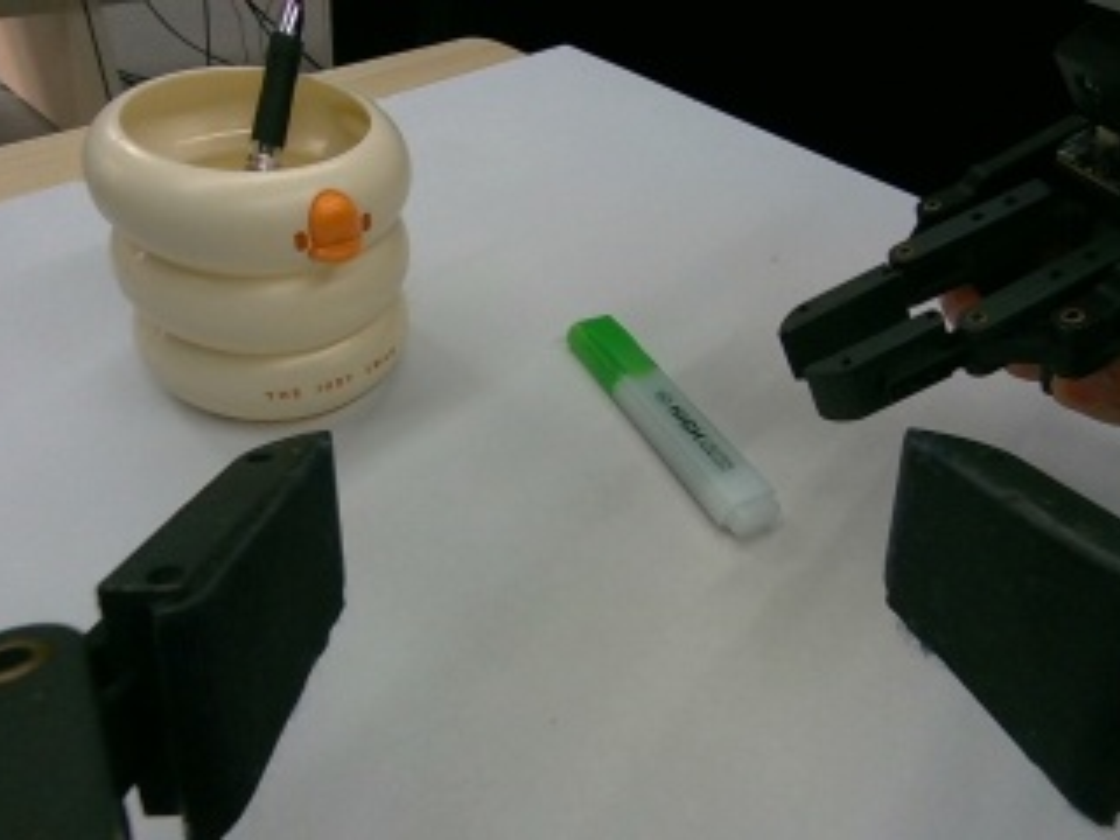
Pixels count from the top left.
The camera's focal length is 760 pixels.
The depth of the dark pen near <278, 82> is 25 cm.
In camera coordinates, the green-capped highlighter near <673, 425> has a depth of 30 cm.
